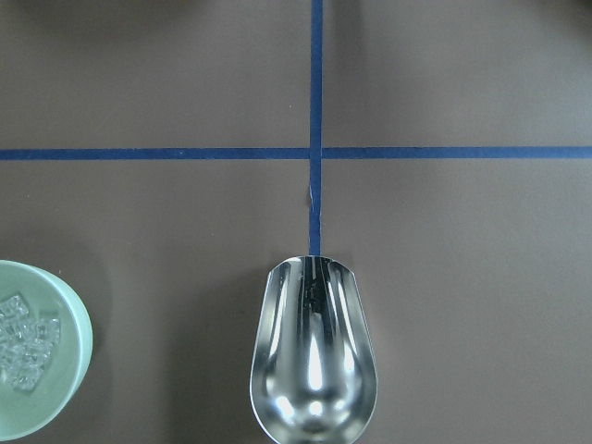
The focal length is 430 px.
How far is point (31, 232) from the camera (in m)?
0.384
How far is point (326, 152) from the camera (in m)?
0.374
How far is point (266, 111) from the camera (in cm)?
37.7
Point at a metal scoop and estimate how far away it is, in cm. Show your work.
Position in the image: (313, 370)
Opposite edges: (254, 350), (372, 350)
Apparent span = 372 - 254 = 118 px
Actual span ≈ 9.6 cm
Distance = focal length * actual span / apparent span = 430 * 9.6 / 118 = 35.0 cm
